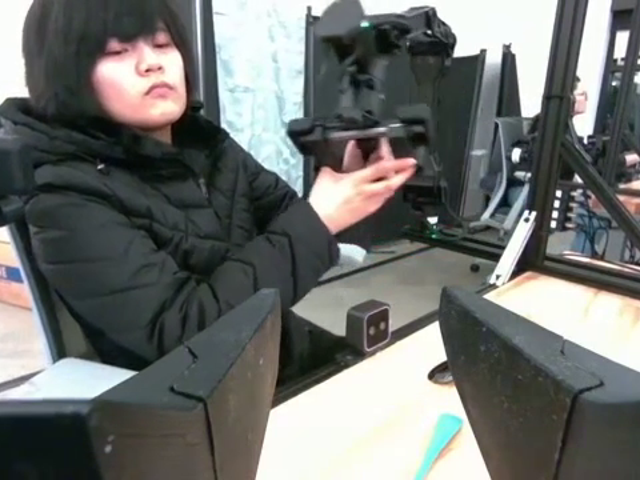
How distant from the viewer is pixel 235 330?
0.081 m

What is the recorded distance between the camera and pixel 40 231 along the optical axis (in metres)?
0.472

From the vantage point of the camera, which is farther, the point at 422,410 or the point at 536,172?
the point at 536,172

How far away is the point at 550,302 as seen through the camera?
64.9cm

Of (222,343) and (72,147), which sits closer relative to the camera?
(222,343)

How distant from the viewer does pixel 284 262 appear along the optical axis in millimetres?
514

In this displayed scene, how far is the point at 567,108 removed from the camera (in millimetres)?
710

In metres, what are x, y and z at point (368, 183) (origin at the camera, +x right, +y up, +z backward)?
(0.058, 0.067, -0.513)

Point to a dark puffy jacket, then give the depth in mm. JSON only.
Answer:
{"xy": [158, 228], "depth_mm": 531}

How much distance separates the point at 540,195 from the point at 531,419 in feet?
2.575

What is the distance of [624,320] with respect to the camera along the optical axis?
595 mm

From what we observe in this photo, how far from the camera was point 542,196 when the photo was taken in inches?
29.83

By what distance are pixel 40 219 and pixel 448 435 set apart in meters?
0.462

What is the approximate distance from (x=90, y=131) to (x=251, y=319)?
52.6cm

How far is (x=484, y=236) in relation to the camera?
3.009 ft

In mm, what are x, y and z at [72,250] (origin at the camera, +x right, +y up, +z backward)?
(-263, -11, -466)

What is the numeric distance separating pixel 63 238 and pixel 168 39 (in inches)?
10.33
